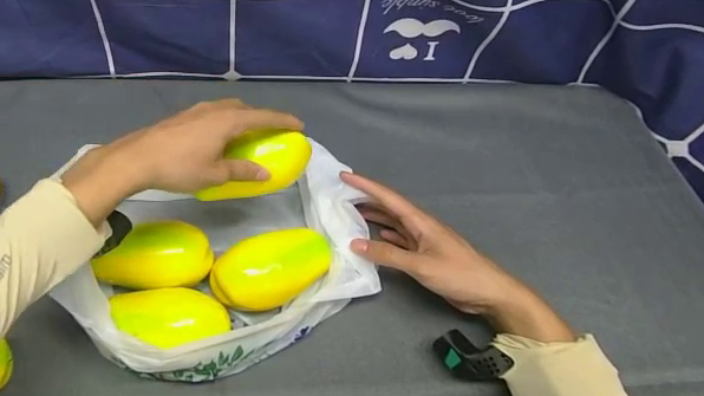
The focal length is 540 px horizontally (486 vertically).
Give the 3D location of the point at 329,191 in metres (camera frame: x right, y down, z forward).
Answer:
(-0.021, -0.006, 0.535)

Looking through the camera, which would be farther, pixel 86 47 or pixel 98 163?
pixel 86 47

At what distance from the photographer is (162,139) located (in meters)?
0.337

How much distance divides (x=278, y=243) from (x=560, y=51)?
0.448 metres

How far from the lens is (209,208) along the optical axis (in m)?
0.566

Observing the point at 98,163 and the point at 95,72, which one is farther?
the point at 95,72

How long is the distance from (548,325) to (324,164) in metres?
0.229

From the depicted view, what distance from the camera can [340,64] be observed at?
684 millimetres

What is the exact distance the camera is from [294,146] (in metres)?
0.466

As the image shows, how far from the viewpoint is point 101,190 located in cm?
30.6

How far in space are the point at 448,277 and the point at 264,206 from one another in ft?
0.638

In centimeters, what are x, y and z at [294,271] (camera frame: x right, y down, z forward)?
(-5.1, 7.2, 50.1)

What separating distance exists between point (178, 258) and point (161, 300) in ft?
0.151

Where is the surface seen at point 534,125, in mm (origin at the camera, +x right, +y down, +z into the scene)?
(216, -101, 727)

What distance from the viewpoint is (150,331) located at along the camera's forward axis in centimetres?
43.2

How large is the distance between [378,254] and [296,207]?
0.116 metres

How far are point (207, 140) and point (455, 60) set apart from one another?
1.483 ft

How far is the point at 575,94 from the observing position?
77.5 centimetres

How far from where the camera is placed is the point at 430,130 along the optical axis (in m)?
0.689

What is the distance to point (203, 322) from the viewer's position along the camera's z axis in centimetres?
44.5
